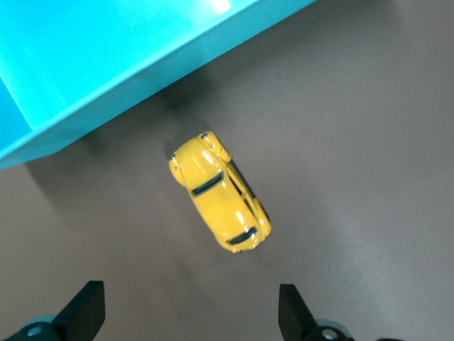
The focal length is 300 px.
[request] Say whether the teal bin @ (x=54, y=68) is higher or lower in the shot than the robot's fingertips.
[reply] higher
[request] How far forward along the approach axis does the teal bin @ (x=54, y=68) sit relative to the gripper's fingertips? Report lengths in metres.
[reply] 0.106 m
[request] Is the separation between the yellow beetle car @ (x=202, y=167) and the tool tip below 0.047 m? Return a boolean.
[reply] false
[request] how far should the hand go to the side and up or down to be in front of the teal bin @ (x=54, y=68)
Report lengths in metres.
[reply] left by 0.127 m and up by 0.157 m
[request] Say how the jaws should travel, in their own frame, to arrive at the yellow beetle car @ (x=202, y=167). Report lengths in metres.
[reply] right by 0.004 m, up by 0.072 m and forward by 0.072 m
